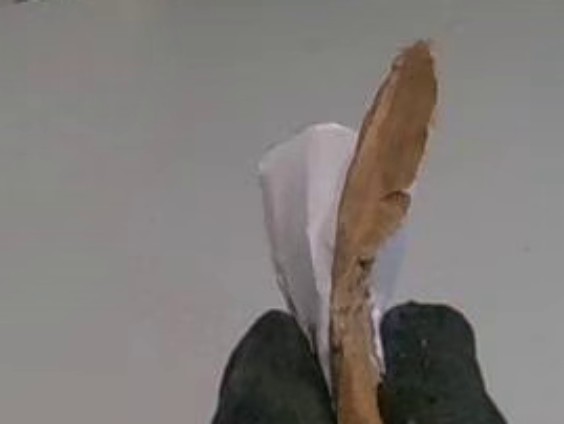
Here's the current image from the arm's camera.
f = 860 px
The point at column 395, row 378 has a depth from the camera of 7.4 centimetres.
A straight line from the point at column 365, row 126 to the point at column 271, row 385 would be 3.6 centimetres long.
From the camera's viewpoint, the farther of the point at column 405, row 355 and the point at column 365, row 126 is the point at column 365, row 126.
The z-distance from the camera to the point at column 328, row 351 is 8.4 centimetres.
